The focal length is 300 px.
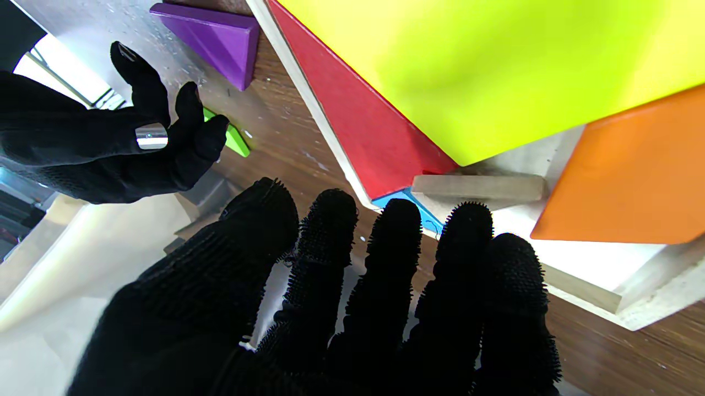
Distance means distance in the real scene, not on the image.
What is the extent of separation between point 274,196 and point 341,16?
0.189 feet

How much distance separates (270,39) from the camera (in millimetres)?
120

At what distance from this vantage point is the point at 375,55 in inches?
3.73

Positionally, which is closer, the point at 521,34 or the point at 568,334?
the point at 521,34

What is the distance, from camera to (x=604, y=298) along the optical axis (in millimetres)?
135

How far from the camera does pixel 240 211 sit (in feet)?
0.259

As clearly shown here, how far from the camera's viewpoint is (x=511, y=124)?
0.086 m

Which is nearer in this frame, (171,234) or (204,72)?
(204,72)

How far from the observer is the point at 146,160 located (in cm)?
20.7

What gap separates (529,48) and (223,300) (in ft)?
0.284

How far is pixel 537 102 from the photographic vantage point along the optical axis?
7.5 centimetres

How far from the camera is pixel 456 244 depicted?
10.1 centimetres

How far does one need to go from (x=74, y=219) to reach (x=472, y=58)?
1002 millimetres

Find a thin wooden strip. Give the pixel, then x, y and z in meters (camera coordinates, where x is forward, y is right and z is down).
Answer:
(478, 187), at (0.118, 0.052, -0.009)

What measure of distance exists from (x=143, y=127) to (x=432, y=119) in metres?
0.159

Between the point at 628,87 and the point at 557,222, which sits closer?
the point at 628,87

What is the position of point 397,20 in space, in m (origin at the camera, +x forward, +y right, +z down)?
(0.080, 0.014, -0.051)

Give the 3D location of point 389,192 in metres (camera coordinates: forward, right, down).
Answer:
(0.178, 0.026, -0.011)
